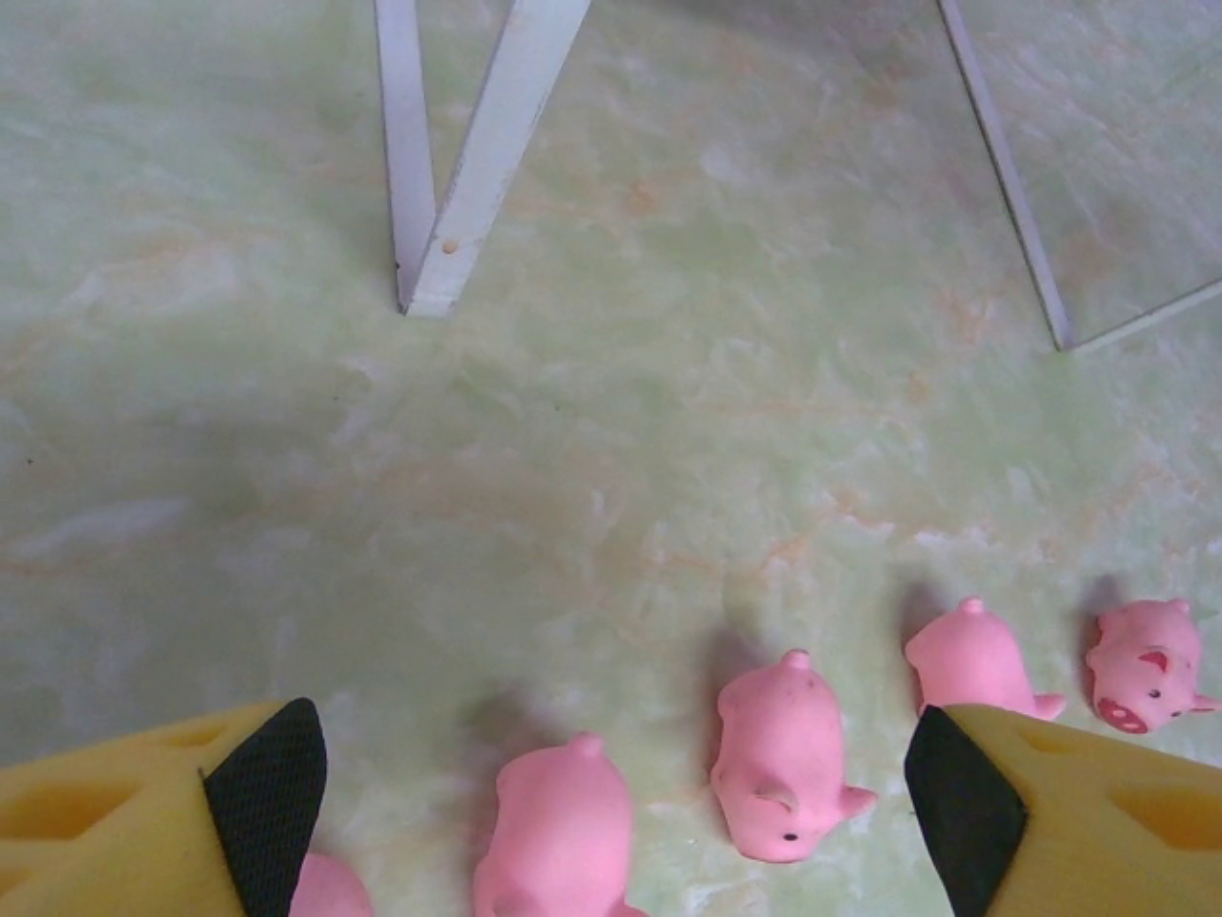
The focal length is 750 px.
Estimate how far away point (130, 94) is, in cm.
18.2
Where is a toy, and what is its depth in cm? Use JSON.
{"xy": [778, 772], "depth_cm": 17.3}
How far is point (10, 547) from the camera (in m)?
0.143
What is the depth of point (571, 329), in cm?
21.7
